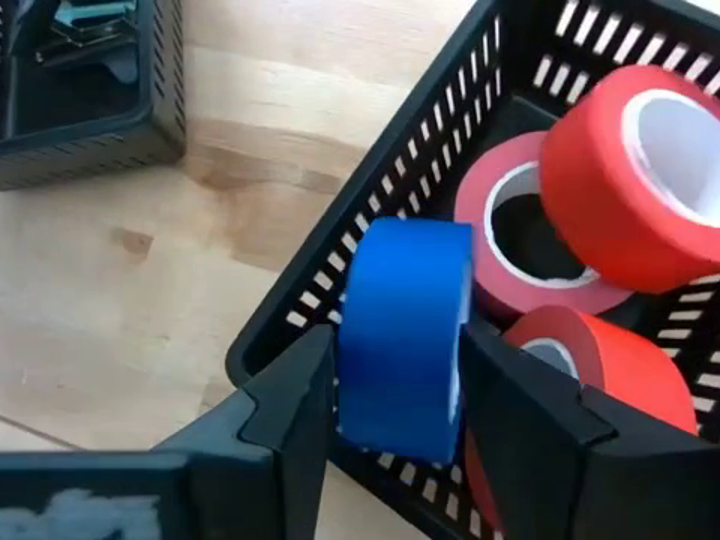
If a cord tied at the lens exactly reached the blue tape roll seen at 411,270, would it be too short for the red tape roll seen at 501,179? Answer: yes
Leaving out the nearer of the red tape roll seen at 501,179 and the blue tape roll seen at 411,270 to the camera, is the blue tape roll seen at 411,270 the one left? Answer: no
If one arm comes in from the left edge of the photo and another from the right, which arm is nearer to the red tape roll seen at 501,179, left or right? Answer: right
If the camera had to face the red tape roll seen at 501,179 squarely, which way would it rotate, left or right? Answer: right
